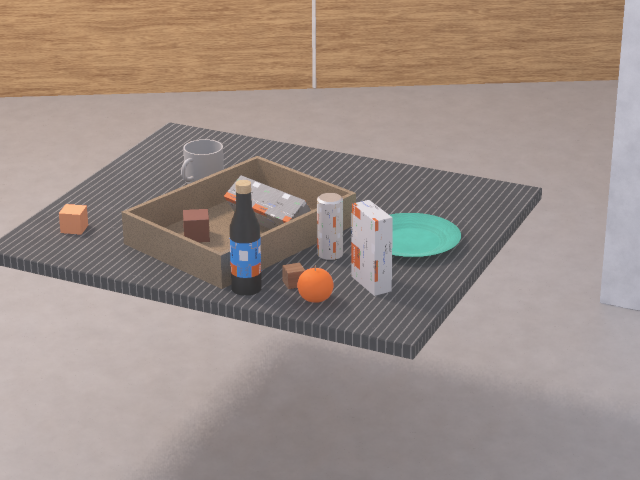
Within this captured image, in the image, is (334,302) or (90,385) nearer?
(334,302)

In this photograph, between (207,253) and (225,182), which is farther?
(225,182)

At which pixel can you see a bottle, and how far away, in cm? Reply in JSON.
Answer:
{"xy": [245, 244], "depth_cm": 300.3}

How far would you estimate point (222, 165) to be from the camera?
3533 millimetres

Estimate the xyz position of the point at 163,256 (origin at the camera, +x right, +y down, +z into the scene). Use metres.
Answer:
(-0.322, 0.034, 3.179)

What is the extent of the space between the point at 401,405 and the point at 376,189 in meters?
0.608

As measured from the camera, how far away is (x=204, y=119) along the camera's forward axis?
550.1cm

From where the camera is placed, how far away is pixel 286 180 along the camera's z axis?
3.434m

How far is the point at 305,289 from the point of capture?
2.994m

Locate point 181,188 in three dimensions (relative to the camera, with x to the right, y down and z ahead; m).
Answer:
(-0.299, -0.111, 3.333)

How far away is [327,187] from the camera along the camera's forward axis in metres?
3.349

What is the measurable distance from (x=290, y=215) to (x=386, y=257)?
0.289m

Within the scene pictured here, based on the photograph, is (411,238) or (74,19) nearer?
(411,238)

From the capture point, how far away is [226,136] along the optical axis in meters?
3.789

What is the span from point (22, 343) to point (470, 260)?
1442 millimetres

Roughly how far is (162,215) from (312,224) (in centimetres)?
33.2

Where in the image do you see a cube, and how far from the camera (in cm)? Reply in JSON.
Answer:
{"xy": [196, 225], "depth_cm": 324.2}

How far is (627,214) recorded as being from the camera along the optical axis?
4116 mm

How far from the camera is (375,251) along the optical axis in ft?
9.859
